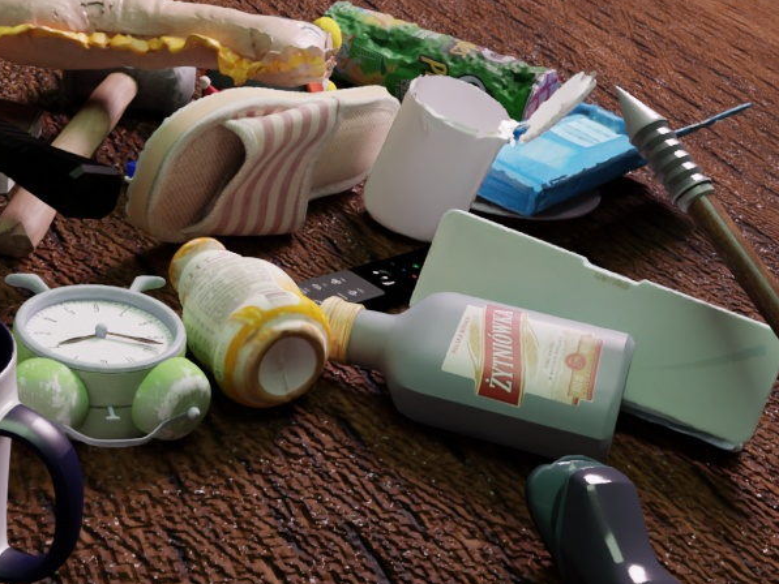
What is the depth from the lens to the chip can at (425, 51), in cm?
107.9
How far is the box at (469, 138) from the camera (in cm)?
80.6
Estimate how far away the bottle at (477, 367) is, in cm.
61.9
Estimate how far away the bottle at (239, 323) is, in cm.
61.6
